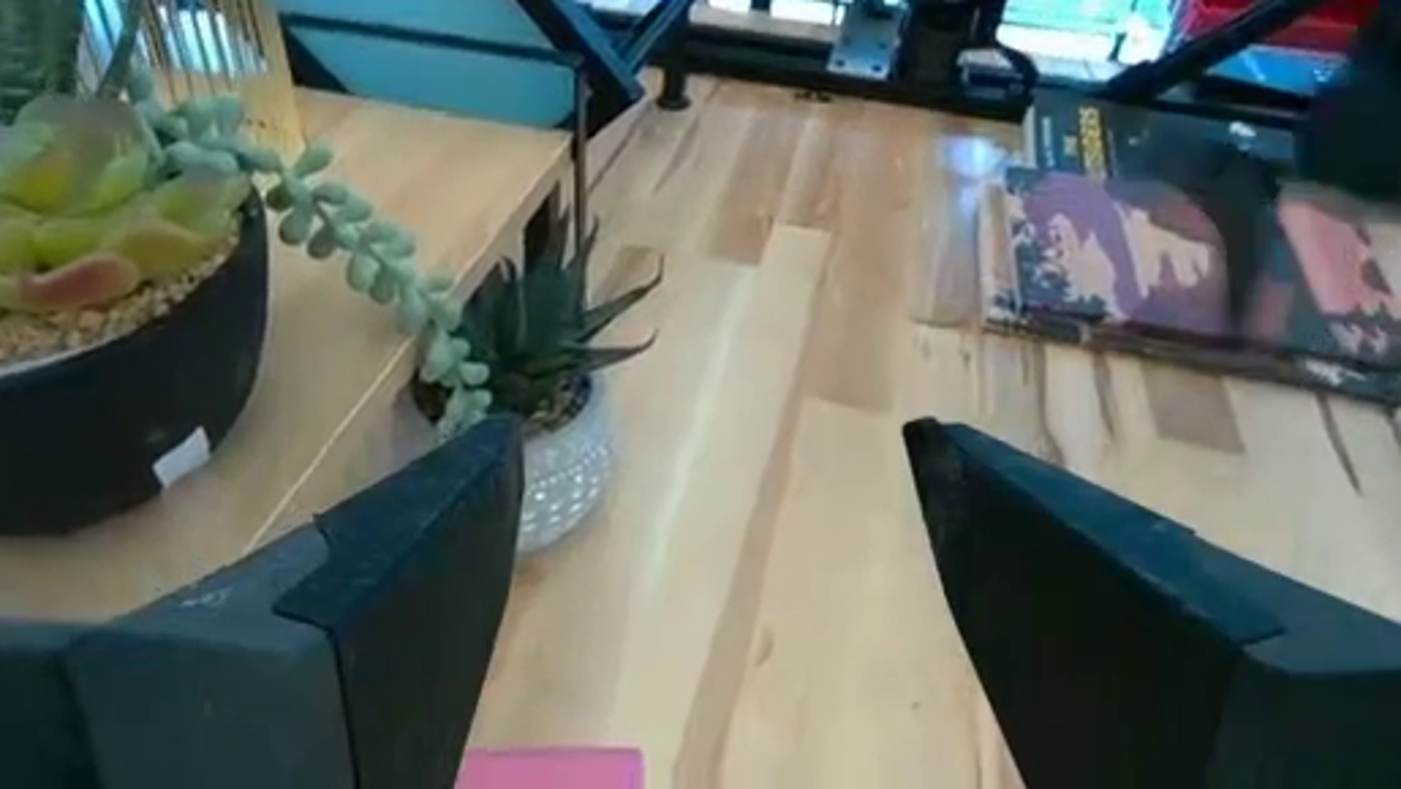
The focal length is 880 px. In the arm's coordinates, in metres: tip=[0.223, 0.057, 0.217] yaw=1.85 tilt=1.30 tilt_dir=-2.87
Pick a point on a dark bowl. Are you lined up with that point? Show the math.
Dark bowl: pixel (20, 452)
Spot straight below the gripper: below the picture
Error right in the picture ≈ -0.127 m
Error up in the picture ≈ 0.039 m
Picture right, in the arm's axes = (cos(yaw), sin(yaw)) = (cos(1.85), sin(1.85)) = (-0.276, 0.961)
Picture up, in the arm's axes = (-sin(yaw), cos(yaw)) = (-0.961, -0.276)
Move = error right · picture right + error up · picture up = -0.127 · (-0.276, 0.961) + 0.039 · (-0.961, -0.276) = (-0.002, -0.133) m
Target = tip + move = (0.223, 0.057) + (-0.002, -0.133) = (0.221, -0.076) m
Distance to move = √((-0.002)² + (-0.133)²) = 0.133 m
Lined up (within 0.02 m)? 0.133 ≥ 0.02, so no
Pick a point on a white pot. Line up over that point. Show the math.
White pot: pixel (569, 452)
Spot straight below the gripper: below the picture
Error right in the picture ≈ -0.042 m
Error up in the picture ≈ 0.176 m
Picture right, in the arm's axes = (cos(yaw), sin(yaw)) = (cos(1.85), sin(1.85)) = (-0.276, 0.961)
Picture up, in the arm's axes = (-sin(yaw), cos(yaw)) = (-0.961, -0.276)
Move = error right · picture right + error up · picture up = -0.042 · (-0.276, 0.961) + 0.176 · (-0.961, -0.276) = (-0.158, -0.089) m
Target = tip + move = (0.223, 0.057) + (-0.158, -0.089) = (0.065, -0.032) m
Distance to move = √((-0.158)² + (-0.089)²) = 0.181 m
Lined up to begin with (within 0.02 m)? 0.181 ≥ 0.02, so no
